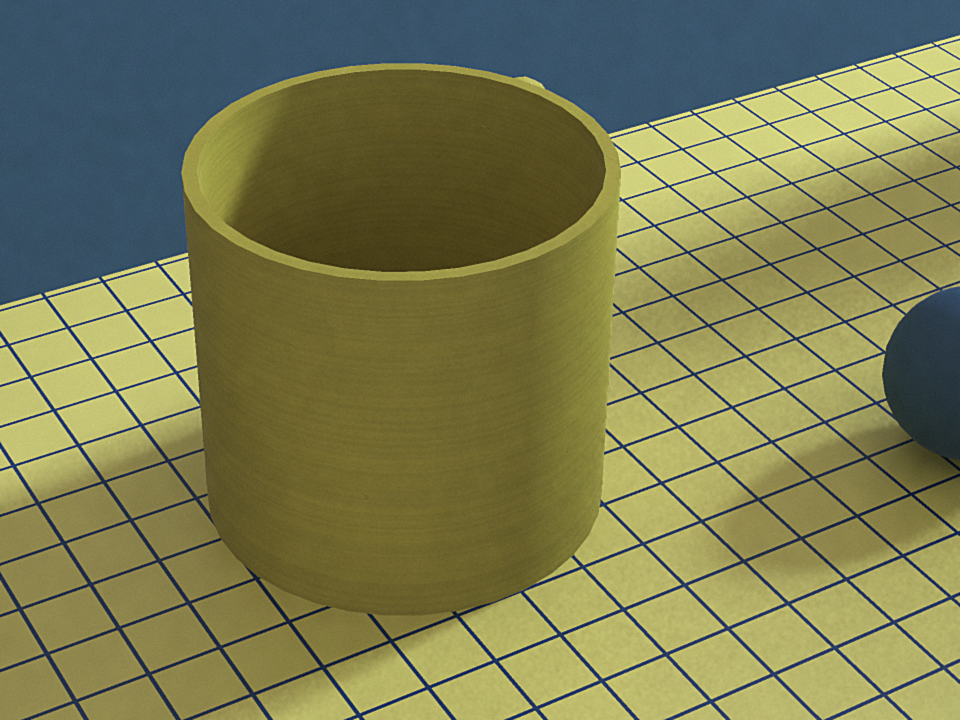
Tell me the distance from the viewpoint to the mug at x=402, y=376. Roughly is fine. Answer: Close to 39 centimetres.
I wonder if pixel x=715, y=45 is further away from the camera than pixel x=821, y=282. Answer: yes
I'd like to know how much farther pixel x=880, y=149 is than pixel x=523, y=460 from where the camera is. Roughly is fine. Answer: Roughly 18 centimetres farther from the camera.
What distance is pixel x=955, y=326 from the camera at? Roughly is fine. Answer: 45 centimetres.
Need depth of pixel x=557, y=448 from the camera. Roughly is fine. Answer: Depth: 42 centimetres.
